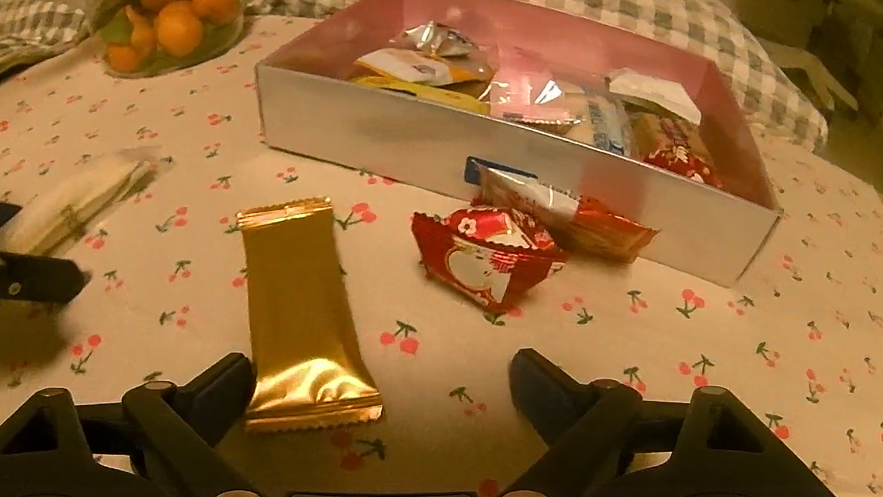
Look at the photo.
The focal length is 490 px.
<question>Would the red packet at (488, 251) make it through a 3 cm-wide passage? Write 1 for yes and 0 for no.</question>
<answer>0</answer>
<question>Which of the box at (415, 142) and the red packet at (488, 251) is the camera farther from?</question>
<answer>the box</answer>
